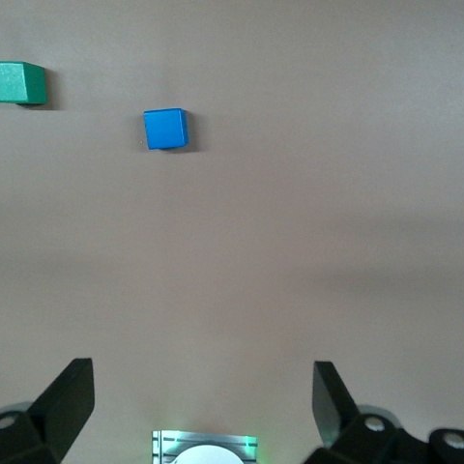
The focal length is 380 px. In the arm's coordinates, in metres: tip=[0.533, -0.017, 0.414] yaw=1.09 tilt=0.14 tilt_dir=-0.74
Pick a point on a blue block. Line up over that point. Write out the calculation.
Blue block: pixel (166, 125)
Going straight down, the gripper lands at: (232, 203)
Gap right in the picture ≈ -0.083 m
Gap up in the picture ≈ 0.114 m
Picture right, in the arm's axes = (cos(yaw), sin(yaw)) = (cos(1.09), sin(1.09)) = (0.462, 0.887)
Picture up, in the arm's axes = (-sin(yaw), cos(yaw)) = (-0.887, 0.462)
Move = gap right × picture right + gap up × picture up = -0.083 × (0.462, 0.887) + 0.114 × (-0.887, 0.462) = (-0.139, -0.021) m
Goal = tip + move = (0.533, -0.017) + (-0.139, -0.021) = (0.394, -0.038) m
Distance to move = √((-0.139)² + (-0.021)²) = 0.141 m
Lined up to begin with (within 0.02 m)? 0.141 ≥ 0.02, so no
